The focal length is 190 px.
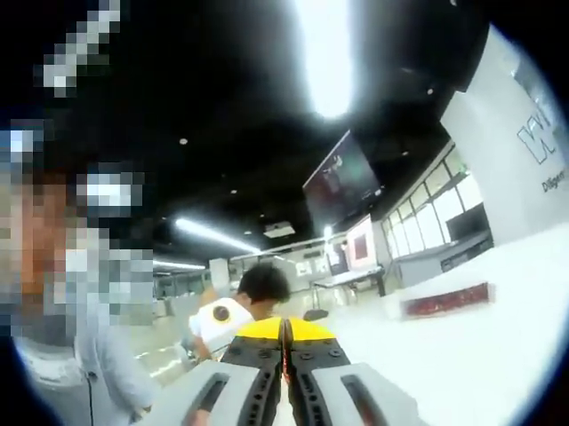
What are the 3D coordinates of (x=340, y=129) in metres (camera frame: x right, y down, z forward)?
(0.708, -1.316, 2.096)

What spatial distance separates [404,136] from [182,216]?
415.7cm

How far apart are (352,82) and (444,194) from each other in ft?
9.778

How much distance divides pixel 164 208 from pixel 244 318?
340.8 cm

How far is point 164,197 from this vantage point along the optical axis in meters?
2.596

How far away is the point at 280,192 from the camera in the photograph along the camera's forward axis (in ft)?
10.697

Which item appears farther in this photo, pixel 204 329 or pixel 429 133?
pixel 429 133

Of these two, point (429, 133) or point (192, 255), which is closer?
point (429, 133)

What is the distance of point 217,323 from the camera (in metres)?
0.222

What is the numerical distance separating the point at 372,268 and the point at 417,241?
14.043 feet

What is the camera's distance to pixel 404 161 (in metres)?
2.836

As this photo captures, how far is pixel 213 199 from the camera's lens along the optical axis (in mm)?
3025

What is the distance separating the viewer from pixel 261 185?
9.827 ft

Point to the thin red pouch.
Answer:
(284,361)

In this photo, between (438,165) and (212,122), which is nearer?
(212,122)

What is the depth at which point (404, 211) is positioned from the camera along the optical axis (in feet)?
14.099

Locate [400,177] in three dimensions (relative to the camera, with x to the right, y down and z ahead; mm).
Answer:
(2481, -1162, 3378)

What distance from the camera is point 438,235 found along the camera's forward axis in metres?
3.112
